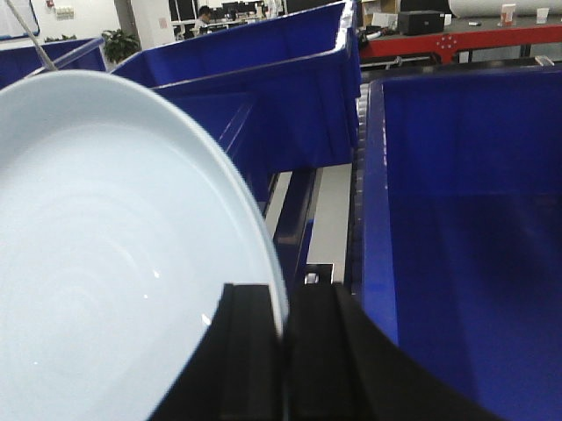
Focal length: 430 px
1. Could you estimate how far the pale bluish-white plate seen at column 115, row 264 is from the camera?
16.9 cm.
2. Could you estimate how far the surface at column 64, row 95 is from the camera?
16.3 cm.
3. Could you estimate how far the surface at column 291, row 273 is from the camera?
49.6 cm.
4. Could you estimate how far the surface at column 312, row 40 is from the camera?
89.7 cm.
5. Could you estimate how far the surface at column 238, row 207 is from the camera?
14.5 cm.
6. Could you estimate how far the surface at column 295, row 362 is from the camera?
8.5 cm.
